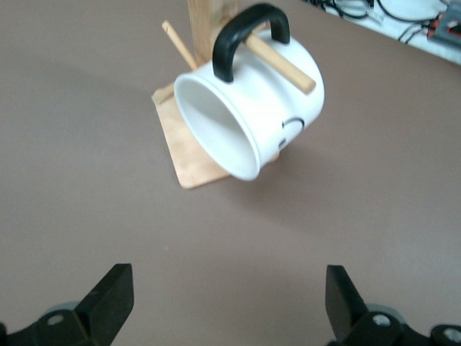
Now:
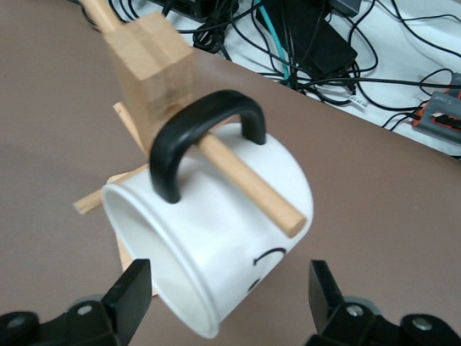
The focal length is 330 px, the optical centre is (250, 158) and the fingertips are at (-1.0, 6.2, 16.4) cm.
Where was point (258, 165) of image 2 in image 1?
[285, 54]
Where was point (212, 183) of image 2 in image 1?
[253, 71]
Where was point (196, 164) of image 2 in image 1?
[242, 58]
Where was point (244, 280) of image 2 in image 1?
[276, 137]
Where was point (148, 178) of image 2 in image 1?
[212, 67]
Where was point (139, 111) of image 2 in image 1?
[202, 21]
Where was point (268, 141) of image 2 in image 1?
[291, 41]
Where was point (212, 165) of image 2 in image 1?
[254, 56]
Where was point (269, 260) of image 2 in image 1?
[292, 127]
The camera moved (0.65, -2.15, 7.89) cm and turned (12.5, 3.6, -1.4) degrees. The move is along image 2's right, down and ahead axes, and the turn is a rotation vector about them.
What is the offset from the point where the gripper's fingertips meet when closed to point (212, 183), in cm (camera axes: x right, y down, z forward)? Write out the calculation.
In image 1: (253, 71)
Lens distortion: small
Without the rotation = (253, 71) rotated by (-12.5, -3.6, 1.4) degrees = (234, 145)
Shift in y = 145 - 183 = -38 px
Pixels from centre = 145 - 158 = -13 px
Depth = (focal length · move down - pixels from centre · move ahead) / shift = (330 · (-2.15) - (-13) · 7.89) / (-38) = (-709.5 - (-102.57)) / (-38) = -606.93 / (-38) = 16.0 cm
Right of the camera = (x - centre x) · depth / focal length = (212 - 250) · 16.0 / 330 = -1.8 cm
Down from the camera = (y - centre y) · depth / focal length = (183 - 158) · 16.0 / 330 = 1.2 cm
Offset = (right, down, depth) - fingertips = (-1.8, 1.2, 16.0) - (-1.0, 6.2, 16.4) = (-0.8, -5.0, -0.4) cm
Between the fingers? no
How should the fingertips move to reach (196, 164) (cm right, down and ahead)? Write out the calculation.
In image 1: (242, 58)
Lens distortion: small
Without the rotation = (242, 58) rotated by (-12.5, -3.6, 1.4) degrees = (223, 132)
Shift in y = 132 - 164 = -32 px
Pixels from centre = 132 - 158 = -26 px
Depth = (focal length · move down - pixels from centre · move ahead) / shift = (330 · (-2.15) - (-26) · 7.89) / (-32) = (-709.5 - (-205.14)) / (-32) = -504.36 / (-32) = 15.8 cm
Right of the camera = (x - centre x) · depth / focal length = (196 - 250) · 15.8 / 330 = -2.6 cm
Down from the camera = (y - centre y) · depth / focal length = (164 - 158) · 15.8 / 330 = 0.3 cm
Offset = (right, down, depth) - fingertips = (-2.6, 0.3, 15.8) - (-1.0, 6.2, 16.4) = (-1.6, -5.9, -0.6) cm
Between the fingers? no
